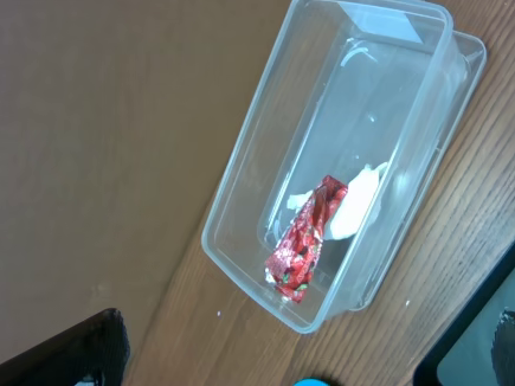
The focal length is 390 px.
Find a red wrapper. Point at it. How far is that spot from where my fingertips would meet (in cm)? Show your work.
Where the fingertips would meet: at (307, 331), depth ≈ 9.5 cm
Red wrapper: at (306, 245), depth ≈ 41.0 cm
Ahead = object depth − fingertip depth = 41.0 − 9.5 = 31.5 cm
Right of the fingertips ≈ -0.2 cm
Down from the fingertips ≈ 2.4 cm
Total distance = √(ahead² + right² + down²) = √(31.5² + (-0.2)² + 2.4²) = 31.6 cm
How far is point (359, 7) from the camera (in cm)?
38.2
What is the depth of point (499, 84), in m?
0.38
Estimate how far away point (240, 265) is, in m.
0.43
